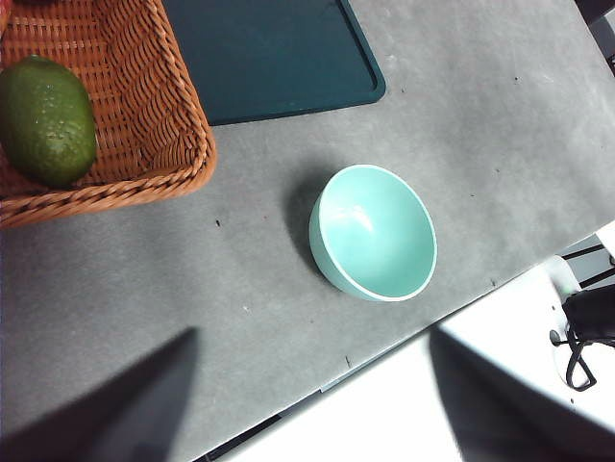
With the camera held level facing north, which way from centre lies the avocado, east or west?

west

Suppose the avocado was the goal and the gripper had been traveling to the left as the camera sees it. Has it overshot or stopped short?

stopped short

